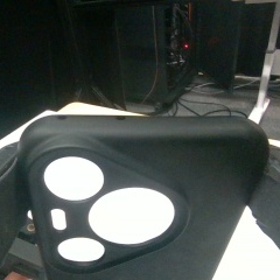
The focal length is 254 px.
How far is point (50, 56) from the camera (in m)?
1.464
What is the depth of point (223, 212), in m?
0.086
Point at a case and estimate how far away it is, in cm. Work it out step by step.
Position in the image: (145, 198)
Opposite edges: (28, 197), (248, 197)
Apparent size = 248 - 28 = 220 px
Actual size ≈ 7.3 cm
Depth = focal length · actual size / apparent size = 254 · 7.3 / 220 = 8.4 cm
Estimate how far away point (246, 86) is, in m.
1.929
